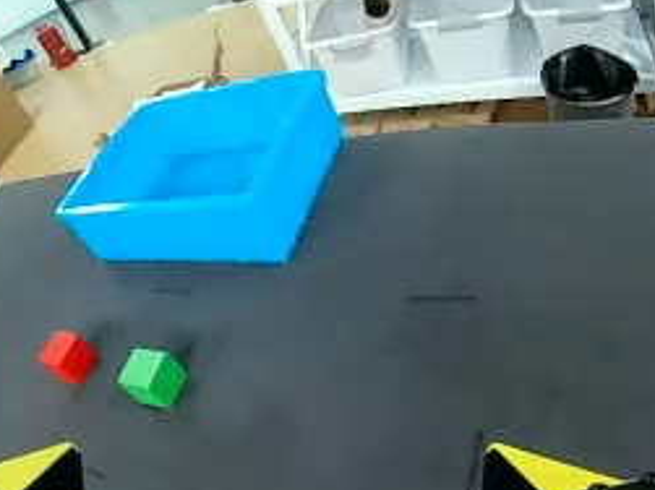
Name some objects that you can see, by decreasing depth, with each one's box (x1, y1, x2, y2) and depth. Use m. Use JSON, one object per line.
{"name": "black trash can", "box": [540, 44, 639, 120], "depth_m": 1.254}
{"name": "blue plastic bin", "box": [57, 70, 342, 263], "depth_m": 0.535}
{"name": "red cube", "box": [39, 331, 99, 386], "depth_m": 0.405}
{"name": "green cube", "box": [117, 347, 188, 409], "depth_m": 0.351}

